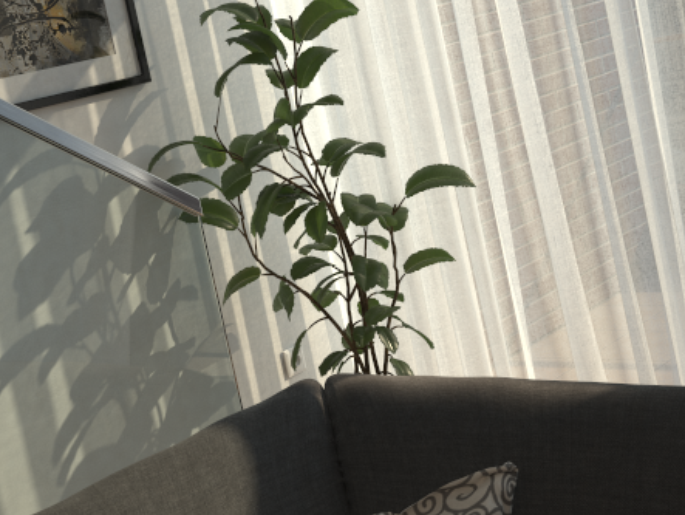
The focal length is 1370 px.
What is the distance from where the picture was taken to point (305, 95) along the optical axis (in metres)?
3.94

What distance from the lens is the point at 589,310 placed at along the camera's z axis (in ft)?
11.8

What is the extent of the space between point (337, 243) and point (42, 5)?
3.74 ft

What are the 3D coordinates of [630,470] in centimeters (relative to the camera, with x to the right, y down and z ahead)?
(34, 25, 167)

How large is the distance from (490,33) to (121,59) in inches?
38.2

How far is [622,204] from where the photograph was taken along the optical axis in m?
3.47

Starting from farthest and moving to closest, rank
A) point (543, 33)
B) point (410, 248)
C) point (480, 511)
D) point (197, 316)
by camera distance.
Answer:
point (410, 248), point (543, 33), point (197, 316), point (480, 511)

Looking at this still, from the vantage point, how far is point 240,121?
391cm

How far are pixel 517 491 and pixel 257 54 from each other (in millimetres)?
1947

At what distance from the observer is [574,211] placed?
140 inches

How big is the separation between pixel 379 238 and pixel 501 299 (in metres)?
0.37

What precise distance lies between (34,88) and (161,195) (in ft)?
4.36

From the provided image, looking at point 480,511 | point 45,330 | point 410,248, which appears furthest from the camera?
point 410,248

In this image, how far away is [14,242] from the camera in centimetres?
196

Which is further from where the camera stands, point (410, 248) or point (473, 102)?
point (410, 248)

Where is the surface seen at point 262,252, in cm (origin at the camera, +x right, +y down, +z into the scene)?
(-23, -1, 396)

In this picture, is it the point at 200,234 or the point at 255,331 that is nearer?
the point at 200,234

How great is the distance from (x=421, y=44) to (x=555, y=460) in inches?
83.8

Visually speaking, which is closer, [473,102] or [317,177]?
[473,102]

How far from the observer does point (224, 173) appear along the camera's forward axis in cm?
350

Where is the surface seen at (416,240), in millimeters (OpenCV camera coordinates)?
(204, -48, 3810)

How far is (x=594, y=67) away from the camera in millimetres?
3404

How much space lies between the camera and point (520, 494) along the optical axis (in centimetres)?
174
